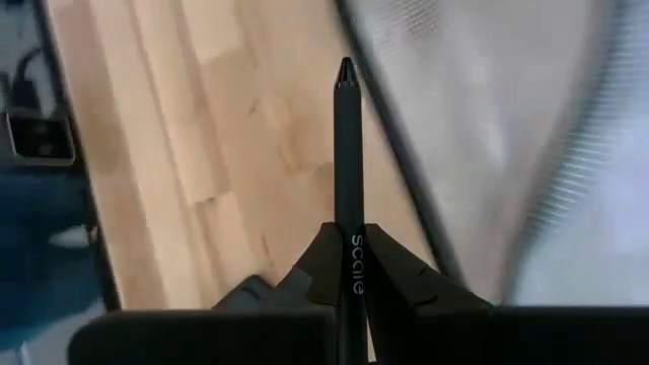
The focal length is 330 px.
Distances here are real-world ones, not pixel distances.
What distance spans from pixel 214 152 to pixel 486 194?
0.633 feet

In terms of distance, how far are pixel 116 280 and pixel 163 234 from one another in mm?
68

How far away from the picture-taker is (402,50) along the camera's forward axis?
0.687 ft

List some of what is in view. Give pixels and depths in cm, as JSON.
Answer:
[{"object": "slim black pen", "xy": [345, 171], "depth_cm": 10.0}]

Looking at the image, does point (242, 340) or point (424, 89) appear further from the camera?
point (424, 89)

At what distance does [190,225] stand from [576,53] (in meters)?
0.281

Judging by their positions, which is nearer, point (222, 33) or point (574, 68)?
point (574, 68)

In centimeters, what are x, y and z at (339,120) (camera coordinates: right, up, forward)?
(0.5, 2.0, 10.3)

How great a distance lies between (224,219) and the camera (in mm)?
252

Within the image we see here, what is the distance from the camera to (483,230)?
198 mm

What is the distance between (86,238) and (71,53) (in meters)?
0.170

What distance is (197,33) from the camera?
0.257 metres

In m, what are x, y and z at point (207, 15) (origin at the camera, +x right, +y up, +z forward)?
(-0.090, 0.131, 0.254)

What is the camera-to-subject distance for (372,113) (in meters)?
0.216

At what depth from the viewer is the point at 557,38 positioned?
18.4 centimetres

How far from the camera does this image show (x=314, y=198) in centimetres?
23.0

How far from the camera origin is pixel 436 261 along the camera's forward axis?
0.206m

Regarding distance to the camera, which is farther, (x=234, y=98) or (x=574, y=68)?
(x=234, y=98)
